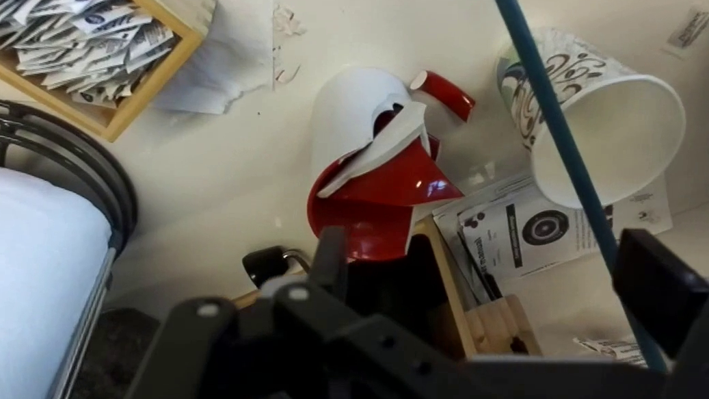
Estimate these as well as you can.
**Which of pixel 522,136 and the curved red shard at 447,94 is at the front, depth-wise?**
pixel 522,136

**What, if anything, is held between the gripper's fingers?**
Nothing that can be seen

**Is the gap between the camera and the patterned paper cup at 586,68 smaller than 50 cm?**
Yes

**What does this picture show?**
A robot gripper's view of a cluttered white counter with a broken red and white mug, a patterned paper cup and a wooden box of small packets.

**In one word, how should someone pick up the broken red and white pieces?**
Carefully

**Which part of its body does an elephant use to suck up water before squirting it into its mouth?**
An elephant uses its trunk to suck up water.

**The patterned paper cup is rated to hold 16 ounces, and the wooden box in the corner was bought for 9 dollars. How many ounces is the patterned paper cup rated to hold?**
The patterned paper cup is rated to hold 16 ounces.

